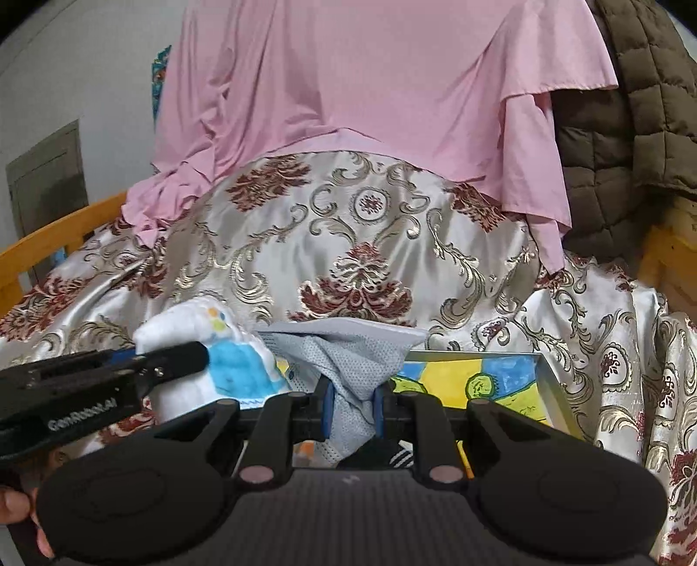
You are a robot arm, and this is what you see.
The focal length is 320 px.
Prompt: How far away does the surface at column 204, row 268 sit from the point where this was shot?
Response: 16.7 in

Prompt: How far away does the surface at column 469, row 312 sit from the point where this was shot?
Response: 16.6 in

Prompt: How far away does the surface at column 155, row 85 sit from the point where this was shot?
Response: 30.3 in

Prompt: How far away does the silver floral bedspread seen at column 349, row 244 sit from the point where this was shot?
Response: 17.6 in

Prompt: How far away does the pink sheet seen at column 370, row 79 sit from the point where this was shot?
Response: 26.7 in

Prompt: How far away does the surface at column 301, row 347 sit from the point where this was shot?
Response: 5.7 in

